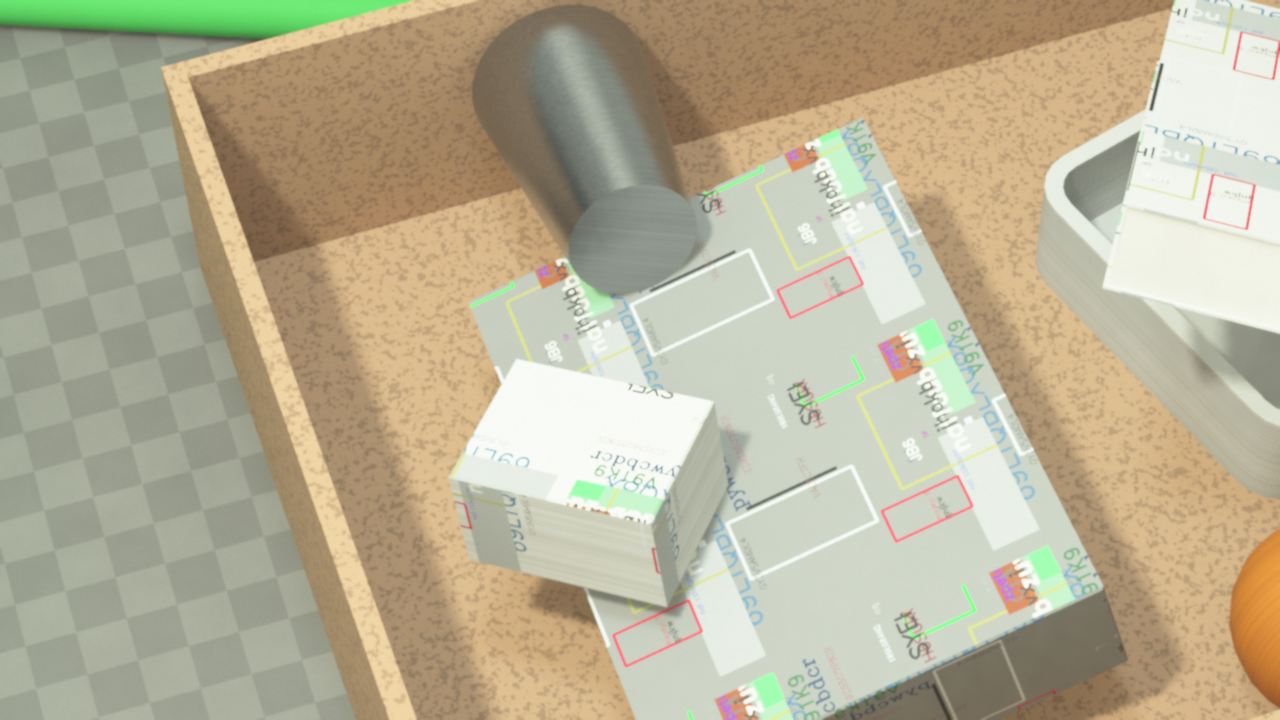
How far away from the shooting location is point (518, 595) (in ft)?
4.066

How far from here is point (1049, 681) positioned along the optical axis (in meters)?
1.159

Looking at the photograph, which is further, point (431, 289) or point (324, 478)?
point (431, 289)

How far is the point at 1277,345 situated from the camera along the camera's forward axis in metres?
1.300

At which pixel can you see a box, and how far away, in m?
(833, 465), 1.172 m

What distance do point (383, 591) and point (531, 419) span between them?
0.411ft

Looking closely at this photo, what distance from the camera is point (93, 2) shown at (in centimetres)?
139.5

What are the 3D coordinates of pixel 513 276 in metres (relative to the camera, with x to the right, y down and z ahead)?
(-0.051, -0.033, 1.329)

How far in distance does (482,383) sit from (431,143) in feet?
0.324

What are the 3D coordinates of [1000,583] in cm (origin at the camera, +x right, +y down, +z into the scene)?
(12.3, 7.6, 113.1)

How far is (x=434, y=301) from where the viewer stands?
4.338ft

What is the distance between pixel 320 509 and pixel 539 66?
8.63 inches

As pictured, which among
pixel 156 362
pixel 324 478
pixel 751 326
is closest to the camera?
pixel 324 478

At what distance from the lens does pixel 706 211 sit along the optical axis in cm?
124.2

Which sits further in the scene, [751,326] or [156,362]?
[156,362]

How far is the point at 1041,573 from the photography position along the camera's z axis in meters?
1.129

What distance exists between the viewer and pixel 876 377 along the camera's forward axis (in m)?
1.186

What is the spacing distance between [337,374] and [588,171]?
0.154 m
